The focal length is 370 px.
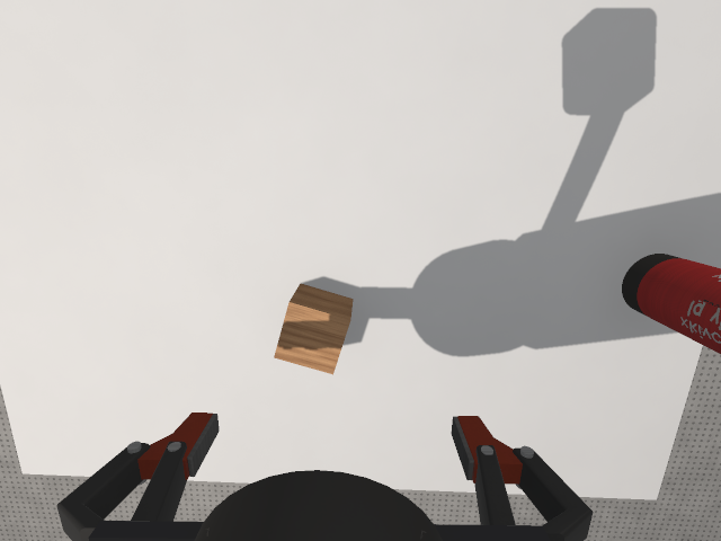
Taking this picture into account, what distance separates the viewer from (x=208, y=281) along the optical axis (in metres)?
0.256

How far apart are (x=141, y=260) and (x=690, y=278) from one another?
1.114ft

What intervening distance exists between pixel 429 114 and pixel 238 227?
0.468ft

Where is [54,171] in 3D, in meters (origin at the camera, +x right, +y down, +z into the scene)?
(-0.199, -0.064, 0.238)

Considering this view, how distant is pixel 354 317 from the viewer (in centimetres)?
26.1

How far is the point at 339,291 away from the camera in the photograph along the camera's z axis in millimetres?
256

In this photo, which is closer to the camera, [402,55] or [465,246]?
[402,55]

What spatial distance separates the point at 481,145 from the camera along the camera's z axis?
230 mm

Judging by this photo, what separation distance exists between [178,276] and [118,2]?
0.544ft

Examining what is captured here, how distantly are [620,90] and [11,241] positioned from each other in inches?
15.96

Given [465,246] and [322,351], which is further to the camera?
[465,246]

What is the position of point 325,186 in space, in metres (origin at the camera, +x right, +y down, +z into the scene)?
(-0.023, -0.054, 0.238)

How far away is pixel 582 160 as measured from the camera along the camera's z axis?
231mm

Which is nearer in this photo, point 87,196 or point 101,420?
point 87,196

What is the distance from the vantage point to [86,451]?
29.4 cm

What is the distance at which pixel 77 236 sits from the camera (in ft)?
0.817

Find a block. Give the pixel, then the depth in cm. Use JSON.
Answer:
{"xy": [314, 328], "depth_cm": 22.2}

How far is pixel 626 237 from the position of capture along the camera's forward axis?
0.243 meters
